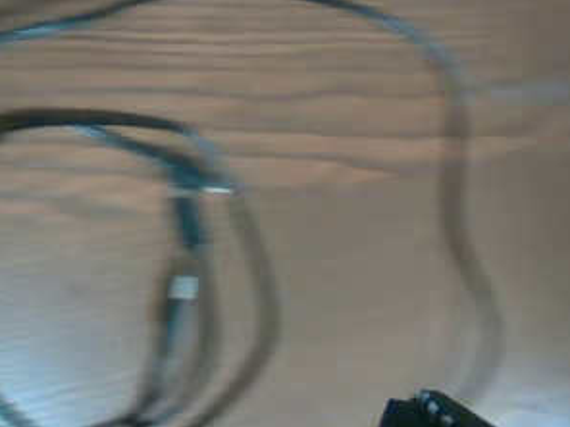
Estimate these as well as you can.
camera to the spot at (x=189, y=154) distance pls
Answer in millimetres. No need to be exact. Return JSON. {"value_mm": 328}
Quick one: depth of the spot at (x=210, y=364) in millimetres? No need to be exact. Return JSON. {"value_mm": 335}
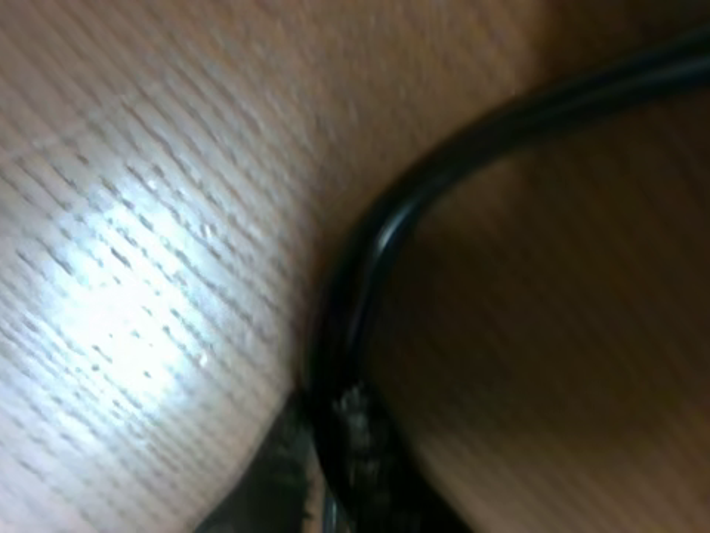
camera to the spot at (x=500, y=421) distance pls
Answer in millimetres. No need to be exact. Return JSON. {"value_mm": 101}
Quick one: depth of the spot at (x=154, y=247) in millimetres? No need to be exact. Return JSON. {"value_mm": 86}
